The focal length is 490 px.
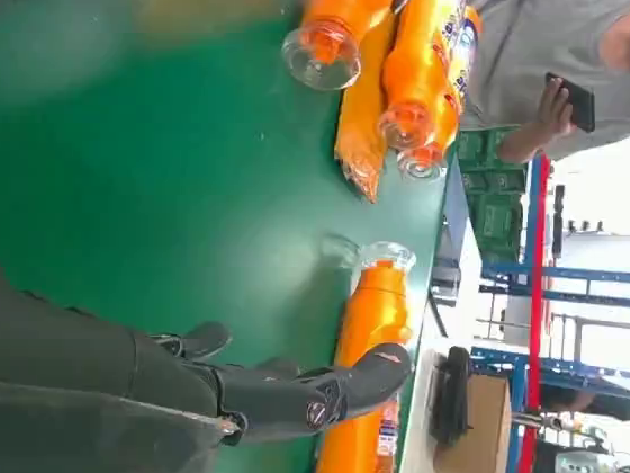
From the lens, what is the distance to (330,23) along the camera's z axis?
0.38 meters

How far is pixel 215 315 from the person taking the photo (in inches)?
12.91

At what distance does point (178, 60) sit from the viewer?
282mm

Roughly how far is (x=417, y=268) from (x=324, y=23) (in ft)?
1.51

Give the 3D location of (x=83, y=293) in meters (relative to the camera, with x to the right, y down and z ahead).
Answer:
(-0.113, 0.028, 0.230)

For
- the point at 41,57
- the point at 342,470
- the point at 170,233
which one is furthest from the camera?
the point at 342,470

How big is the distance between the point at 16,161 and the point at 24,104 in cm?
2.5

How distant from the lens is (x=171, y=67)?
0.913ft

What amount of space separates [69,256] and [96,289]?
24 millimetres

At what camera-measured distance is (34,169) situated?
0.20 m

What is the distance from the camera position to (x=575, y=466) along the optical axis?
306.0cm

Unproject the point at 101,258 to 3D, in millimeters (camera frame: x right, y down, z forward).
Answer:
(-108, 11, 239)

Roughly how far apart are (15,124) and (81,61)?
4.8 centimetres

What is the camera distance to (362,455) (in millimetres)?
439

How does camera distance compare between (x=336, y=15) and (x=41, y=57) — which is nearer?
(x=41, y=57)

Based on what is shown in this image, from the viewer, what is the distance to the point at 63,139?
0.22 metres

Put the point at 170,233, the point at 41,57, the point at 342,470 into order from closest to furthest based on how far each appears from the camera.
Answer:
the point at 41,57 → the point at 170,233 → the point at 342,470

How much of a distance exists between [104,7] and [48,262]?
12.8 cm

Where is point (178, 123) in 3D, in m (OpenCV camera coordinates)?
(-0.082, -0.068, 0.286)

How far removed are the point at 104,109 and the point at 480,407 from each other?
96.9 cm

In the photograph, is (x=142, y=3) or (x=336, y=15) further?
(x=336, y=15)

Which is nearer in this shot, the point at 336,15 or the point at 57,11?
the point at 57,11

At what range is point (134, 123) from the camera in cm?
25.5
